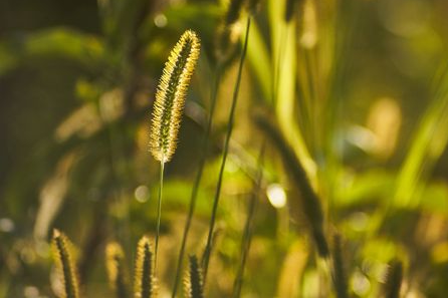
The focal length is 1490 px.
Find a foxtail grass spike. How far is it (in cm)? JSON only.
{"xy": [298, 184], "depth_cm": 72.8}
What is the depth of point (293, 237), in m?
0.900
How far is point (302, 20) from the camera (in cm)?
83.2
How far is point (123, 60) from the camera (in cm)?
87.1
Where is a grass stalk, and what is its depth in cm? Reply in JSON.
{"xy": [224, 155], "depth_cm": 69.7}
